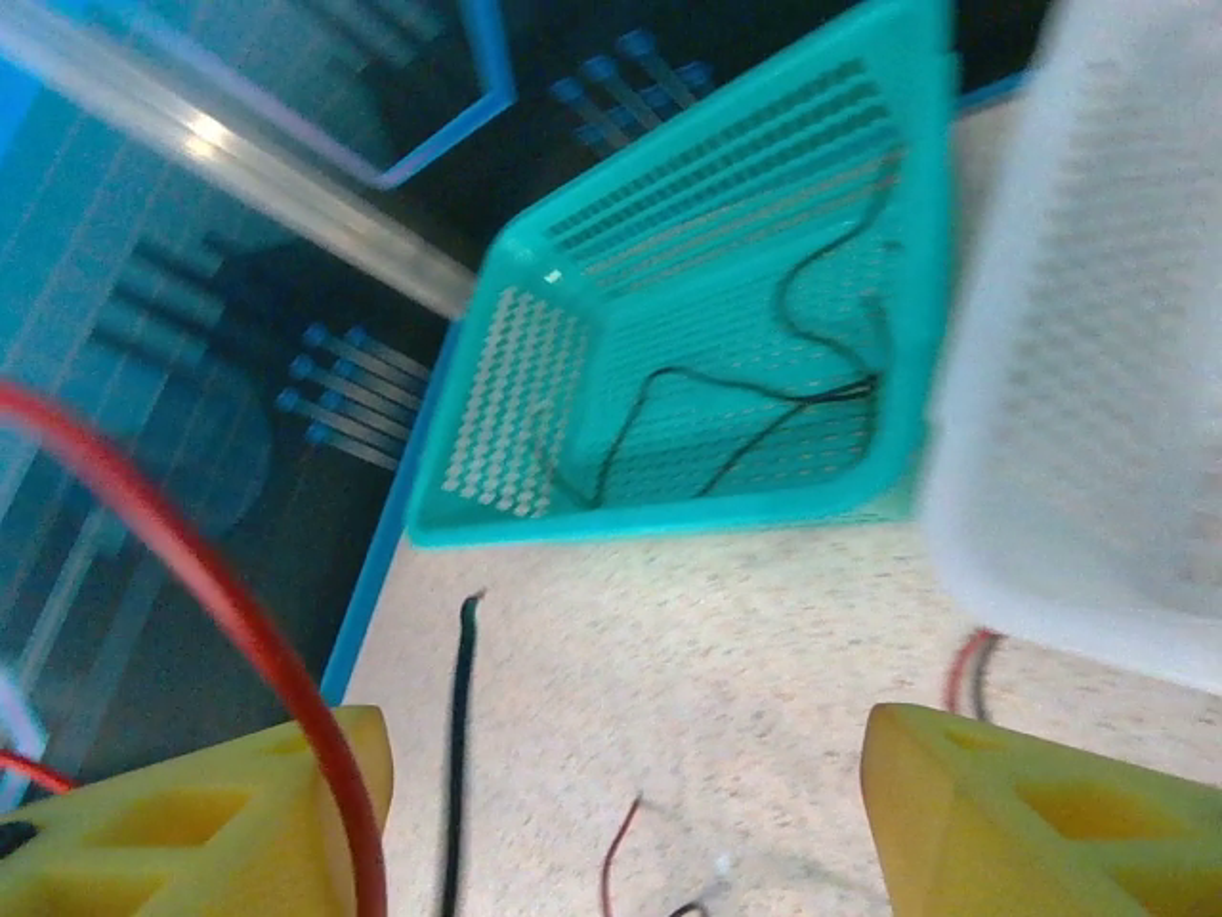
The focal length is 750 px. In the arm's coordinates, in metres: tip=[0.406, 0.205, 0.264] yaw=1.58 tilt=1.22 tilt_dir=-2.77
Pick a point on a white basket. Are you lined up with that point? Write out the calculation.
White basket: pixel (1075, 488)
Where the gripper would land if lowered vertically: (1162, 893)
Offset right in the picture ≈ 0.031 m (measured parallel to the ground, though from here the point appears left of the landing spot)
Offset up in the picture ≈ 0.116 m
Picture right, in the arm's axes = (cos(yaw), sin(yaw)) = (cos(1.58), sin(1.58)) = (-0.009, 1.000)
Picture up, in the arm's axes = (-sin(yaw), cos(yaw)) = (-1.000, -0.009)
Move = offset right × picture right + offset up × picture up = 0.031 × (-0.009, 1.000) + 0.116 × (-1.000, -0.009) = (-0.116, 0.030) m
Goal = tip + move = (0.406, 0.205) + (-0.116, 0.030) = (0.290, 0.235) m
Distance to move = √((-0.116)² + 0.030²) = 0.120 m
Lined up (within 0.02 m)? 0.120 ≥ 0.02, so no
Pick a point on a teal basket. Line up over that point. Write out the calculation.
Teal basket: pixel (701, 333)
Where the gripper would land if lowered vertically: (1162, 893)
Offset right in the picture ≈ -0.147 m
Offset up in the picture ≈ 0.344 m
Picture right, in the arm's axes = (cos(yaw), sin(yaw)) = (cos(1.58), sin(1.58)) = (-0.009, 1.000)
Picture up, in the arm's axes = (-sin(yaw), cos(yaw)) = (-1.000, -0.009)
Move = offset right × picture right + offset up × picture up = -0.147 × (-0.009, 1.000) + 0.344 × (-1.000, -0.009) = (-0.343, -0.150) m
Goal = tip + move = (0.406, 0.205) + (-0.343, -0.150) = (0.063, 0.055) m
Distance to move = √((-0.343)² + (-0.150)²) = 0.374 m
Lined up before the move (within 0.02 m)? 0.374 ≥ 0.02, so no
